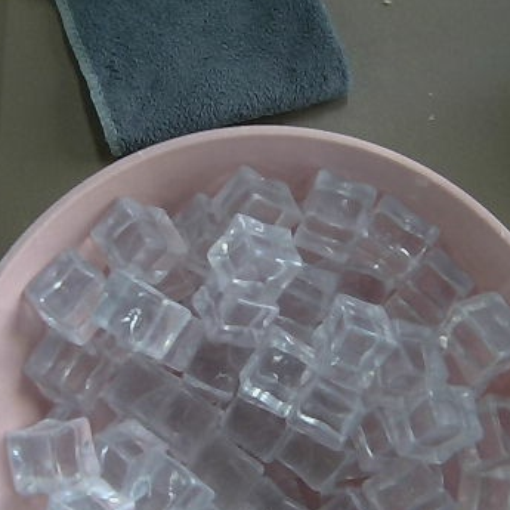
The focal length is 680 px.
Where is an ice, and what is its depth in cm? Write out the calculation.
Pixel: (64, 293)
Opposite edges: (47, 324), (95, 268)
Size in the image = √((95 − 47)² + (324 − 268)²) = 74 px
Real size ≈ 2.5 cm
Depth = focal length × real size / size in the image = 680 × 2.5 / 74 = 23.0 cm
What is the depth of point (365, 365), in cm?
24.4
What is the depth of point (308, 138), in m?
0.241
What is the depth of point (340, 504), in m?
0.244
